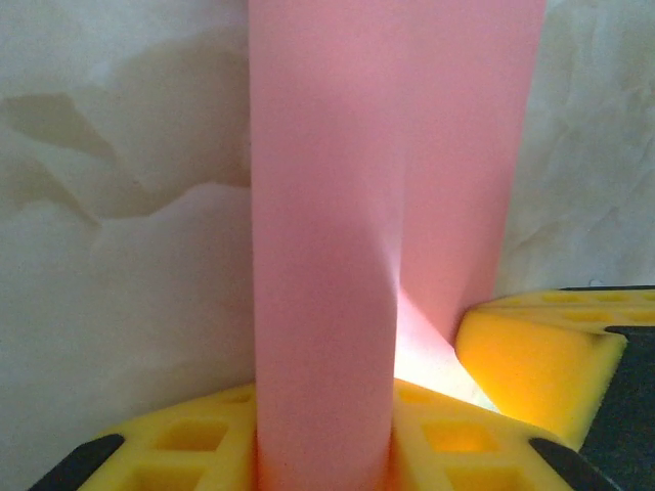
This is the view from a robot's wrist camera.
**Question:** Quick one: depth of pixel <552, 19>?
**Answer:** 10.8 cm.

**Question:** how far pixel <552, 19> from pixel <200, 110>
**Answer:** 10.0 cm.

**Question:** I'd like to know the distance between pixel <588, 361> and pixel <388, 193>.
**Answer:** 6.1 cm.

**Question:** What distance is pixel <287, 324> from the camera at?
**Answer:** 6.2 cm.

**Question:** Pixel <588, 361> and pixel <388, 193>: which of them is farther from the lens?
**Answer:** Pixel <588, 361>.

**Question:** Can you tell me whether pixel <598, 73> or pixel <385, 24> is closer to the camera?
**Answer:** Pixel <385, 24>.

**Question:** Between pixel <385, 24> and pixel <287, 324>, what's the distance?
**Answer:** 4.6 cm.

